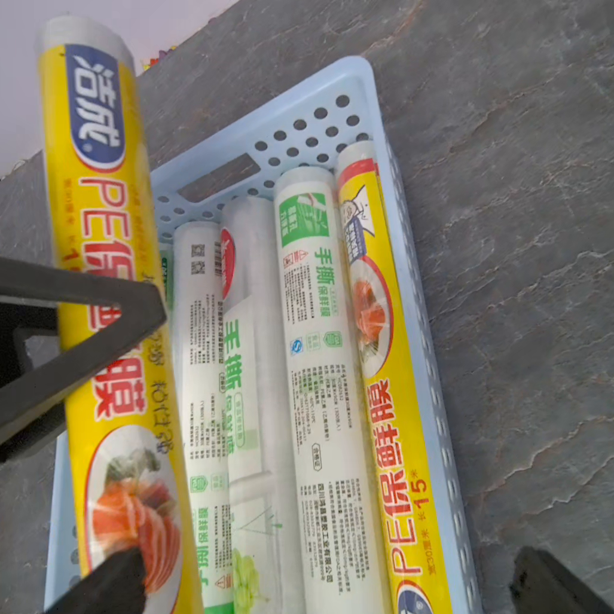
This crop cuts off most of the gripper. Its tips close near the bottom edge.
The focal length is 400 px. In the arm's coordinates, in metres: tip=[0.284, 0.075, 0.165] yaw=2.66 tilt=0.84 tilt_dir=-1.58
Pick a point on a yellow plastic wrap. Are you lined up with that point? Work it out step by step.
Yellow plastic wrap: pixel (120, 399)
Spot straight below the gripper: (432, 524)
Offset right in the image ~ -0.081 m
Offset up in the image ~ 0.046 m
Image right, in the arm's axes = (cos(yaw), sin(yaw)) = (cos(2.66), sin(2.66)) = (-0.886, 0.463)
Image up, in the arm's axes = (-sin(yaw), cos(yaw)) = (-0.463, -0.886)
Move = offset right * image right + offset up * image up = -0.081 * (-0.886, 0.463) + 0.046 * (-0.463, -0.886) = (0.050, -0.078) m
New position = tip + move = (0.284, 0.075) + (0.050, -0.078) = (0.334, -0.003) m
Length of the move = sqrt(0.050**2 + (-0.078)**2) = 0.093 m
Lined up (within 0.02 m)? 0.093 >= 0.02, so no
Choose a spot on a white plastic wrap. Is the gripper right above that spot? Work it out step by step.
White plastic wrap: pixel (314, 399)
Spot straight below the gripper: (432, 524)
Offset right in the image ~ -0.060 m
Offset up in the image ~ 0.059 m
Image right, in the arm's axes = (cos(yaw), sin(yaw)) = (cos(2.66), sin(2.66)) = (-0.886, 0.463)
Image up, in the arm's axes = (-sin(yaw), cos(yaw)) = (-0.463, -0.886)
Move = offset right * image right + offset up * image up = -0.060 * (-0.886, 0.463) + 0.059 * (-0.463, -0.886) = (0.026, -0.080) m
New position = tip + move = (0.284, 0.075) + (0.026, -0.080) = (0.310, -0.005) m
Length of the move = sqrt(0.026**2 + (-0.080)**2) = 0.084 m
Lined up (within 0.02 m)? 0.084 >= 0.02, so no
